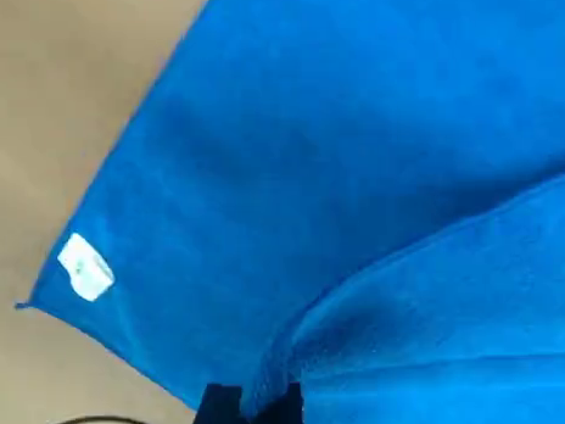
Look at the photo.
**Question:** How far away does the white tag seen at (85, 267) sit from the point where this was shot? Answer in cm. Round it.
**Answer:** Estimated at 27 centimeters.

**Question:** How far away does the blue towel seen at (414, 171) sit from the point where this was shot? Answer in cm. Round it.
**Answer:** Estimated at 22 centimeters.

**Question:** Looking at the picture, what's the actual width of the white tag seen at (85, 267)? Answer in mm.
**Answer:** I'd put it at 33 millimeters.

